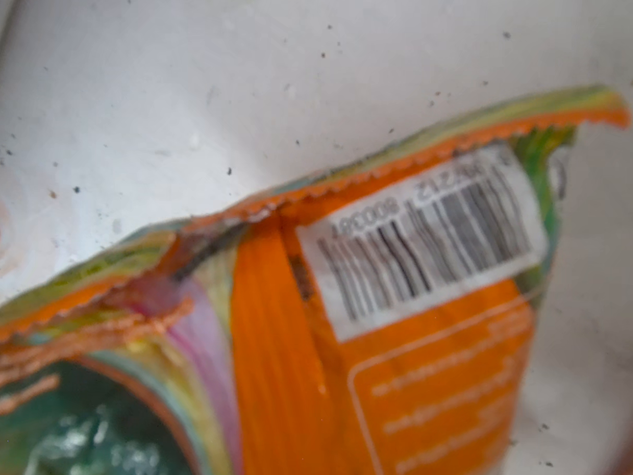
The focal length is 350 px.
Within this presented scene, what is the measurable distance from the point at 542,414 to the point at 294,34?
151mm

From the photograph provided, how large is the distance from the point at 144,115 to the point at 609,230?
16.3 cm

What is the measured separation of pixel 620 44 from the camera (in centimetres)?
11.2

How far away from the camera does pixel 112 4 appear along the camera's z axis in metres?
0.12

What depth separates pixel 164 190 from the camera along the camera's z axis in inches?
5.09

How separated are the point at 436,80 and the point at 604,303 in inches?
3.55

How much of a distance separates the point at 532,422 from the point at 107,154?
0.594ft

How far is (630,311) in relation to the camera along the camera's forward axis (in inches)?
4.65

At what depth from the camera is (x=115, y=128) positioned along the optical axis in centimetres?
12.9

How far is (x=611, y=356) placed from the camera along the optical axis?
12.0 cm

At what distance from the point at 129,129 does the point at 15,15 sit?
5.4 centimetres

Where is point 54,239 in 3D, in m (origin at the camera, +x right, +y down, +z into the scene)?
(-0.103, 0.001, 0.135)

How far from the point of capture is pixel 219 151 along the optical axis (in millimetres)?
126

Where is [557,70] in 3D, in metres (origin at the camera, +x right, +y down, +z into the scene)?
(0.075, -0.048, 0.114)

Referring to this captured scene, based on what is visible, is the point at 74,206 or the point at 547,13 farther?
the point at 74,206

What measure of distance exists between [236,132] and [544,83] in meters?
0.10

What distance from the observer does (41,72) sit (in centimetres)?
13.0

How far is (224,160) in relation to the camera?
12.6 cm

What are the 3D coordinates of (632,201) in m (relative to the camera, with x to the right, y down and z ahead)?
(0.102, -0.010, 0.115)
